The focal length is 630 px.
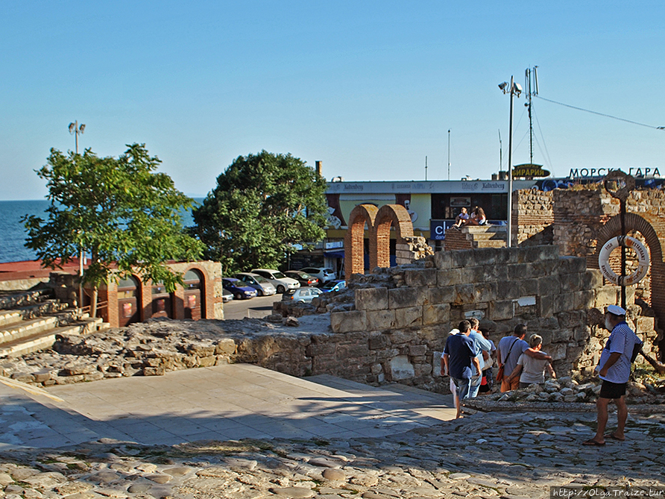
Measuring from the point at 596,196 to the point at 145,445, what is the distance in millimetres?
16626

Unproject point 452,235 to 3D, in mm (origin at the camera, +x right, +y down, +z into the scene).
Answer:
(3848, -455, 20109)

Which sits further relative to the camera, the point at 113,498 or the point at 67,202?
the point at 67,202

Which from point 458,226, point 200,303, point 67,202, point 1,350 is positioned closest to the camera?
point 1,350

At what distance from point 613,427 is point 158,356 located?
20.1ft

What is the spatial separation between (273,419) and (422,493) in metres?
2.79

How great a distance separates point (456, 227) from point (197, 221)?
69.4 ft

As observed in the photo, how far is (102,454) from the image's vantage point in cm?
504

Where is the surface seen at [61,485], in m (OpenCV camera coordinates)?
(-1.82, 1.59, 4.20)

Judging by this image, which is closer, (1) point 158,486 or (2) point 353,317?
(1) point 158,486

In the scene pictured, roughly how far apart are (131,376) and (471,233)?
13076mm

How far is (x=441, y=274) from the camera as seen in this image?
1112 centimetres

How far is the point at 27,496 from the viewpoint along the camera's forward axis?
3.97 meters

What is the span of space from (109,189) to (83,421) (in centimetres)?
1043

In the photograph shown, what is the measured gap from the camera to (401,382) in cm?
1083

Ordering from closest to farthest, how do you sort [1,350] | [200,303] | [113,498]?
[113,498] < [1,350] < [200,303]

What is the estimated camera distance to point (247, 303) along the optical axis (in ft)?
108

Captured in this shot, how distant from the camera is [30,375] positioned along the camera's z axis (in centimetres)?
837

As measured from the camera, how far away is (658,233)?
16500 millimetres

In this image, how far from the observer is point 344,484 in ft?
15.3

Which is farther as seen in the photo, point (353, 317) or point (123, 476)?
point (353, 317)

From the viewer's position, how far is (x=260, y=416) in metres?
7.18

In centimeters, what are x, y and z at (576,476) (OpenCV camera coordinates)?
(198, 184, 508)
